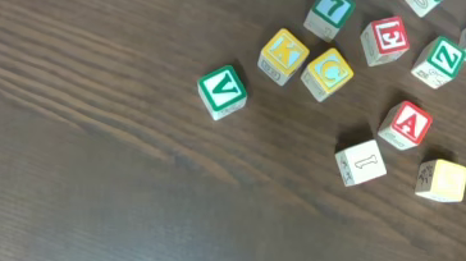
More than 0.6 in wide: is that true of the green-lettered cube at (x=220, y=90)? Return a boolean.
true
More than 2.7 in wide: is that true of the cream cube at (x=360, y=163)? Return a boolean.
false
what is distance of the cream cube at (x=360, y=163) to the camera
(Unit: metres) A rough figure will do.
0.34 m
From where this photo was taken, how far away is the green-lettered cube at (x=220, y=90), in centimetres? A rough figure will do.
33 cm
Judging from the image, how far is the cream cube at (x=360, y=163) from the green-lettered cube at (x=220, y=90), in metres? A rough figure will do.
0.13 m
